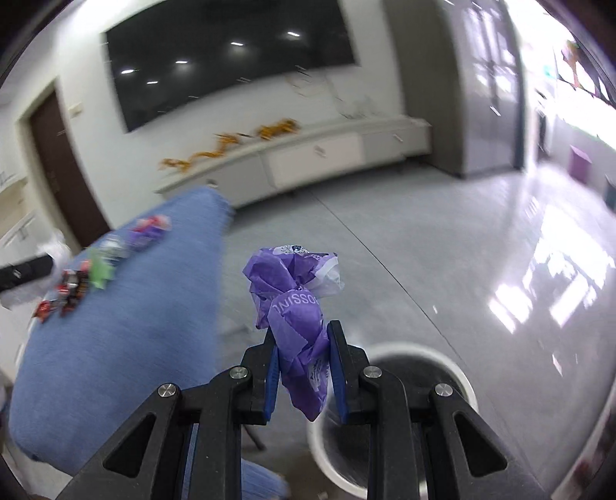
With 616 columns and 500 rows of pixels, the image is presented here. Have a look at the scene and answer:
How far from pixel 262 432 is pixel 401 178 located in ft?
5.335

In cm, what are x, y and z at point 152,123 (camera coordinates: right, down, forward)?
(-96.1, -91.8, 106.3)

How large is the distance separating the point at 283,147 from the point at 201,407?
4.436ft

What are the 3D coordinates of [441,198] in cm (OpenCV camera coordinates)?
(81.3, -40.8, 118.6)

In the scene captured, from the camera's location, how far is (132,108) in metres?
0.894

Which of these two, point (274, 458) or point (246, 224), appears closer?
point (274, 458)

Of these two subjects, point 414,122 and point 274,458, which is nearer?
point 274,458

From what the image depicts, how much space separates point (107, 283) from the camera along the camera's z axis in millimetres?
296

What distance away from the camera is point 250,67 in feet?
3.331

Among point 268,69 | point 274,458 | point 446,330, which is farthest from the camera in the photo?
point 268,69

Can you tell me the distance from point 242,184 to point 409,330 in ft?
3.673

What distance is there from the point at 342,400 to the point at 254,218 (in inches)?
54.17

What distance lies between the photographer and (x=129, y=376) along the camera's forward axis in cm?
16.1

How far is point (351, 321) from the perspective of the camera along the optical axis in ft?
2.372

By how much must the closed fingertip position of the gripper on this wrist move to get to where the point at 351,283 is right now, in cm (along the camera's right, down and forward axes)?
(17.1, 2.1, 71.4)

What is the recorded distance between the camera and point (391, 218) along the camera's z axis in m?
1.109

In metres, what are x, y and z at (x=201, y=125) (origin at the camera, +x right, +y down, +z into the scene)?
(-0.647, -0.901, 1.196)

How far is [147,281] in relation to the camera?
0.269 metres

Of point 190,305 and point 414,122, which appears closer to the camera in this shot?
point 190,305

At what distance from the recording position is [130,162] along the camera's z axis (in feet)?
3.791

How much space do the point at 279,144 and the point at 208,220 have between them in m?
1.018

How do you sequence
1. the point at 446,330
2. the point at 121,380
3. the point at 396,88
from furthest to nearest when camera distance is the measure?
1. the point at 396,88
2. the point at 446,330
3. the point at 121,380

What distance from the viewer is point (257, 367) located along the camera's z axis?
8.3 cm

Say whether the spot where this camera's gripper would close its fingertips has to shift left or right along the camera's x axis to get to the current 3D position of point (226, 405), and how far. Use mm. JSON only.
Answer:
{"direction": "left", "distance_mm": 25}

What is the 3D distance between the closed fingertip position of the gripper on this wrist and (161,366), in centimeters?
14.0

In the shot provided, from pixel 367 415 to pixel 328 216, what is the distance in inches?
47.49

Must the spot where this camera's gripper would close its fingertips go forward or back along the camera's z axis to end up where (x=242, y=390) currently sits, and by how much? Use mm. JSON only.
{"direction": "back", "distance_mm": 57}
